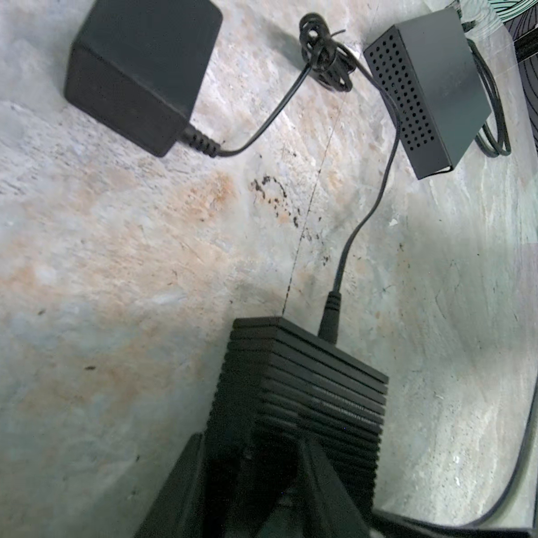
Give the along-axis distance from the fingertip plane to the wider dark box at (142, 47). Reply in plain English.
Counting only the direction the gripper points, the wider dark box at (142, 47) is ahead of the jaw tips by 48 mm.
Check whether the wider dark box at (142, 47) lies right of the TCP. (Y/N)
N
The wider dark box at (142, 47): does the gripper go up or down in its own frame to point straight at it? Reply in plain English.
In the gripper's frame, the vertical direction toward the wider dark box at (142, 47) is up.
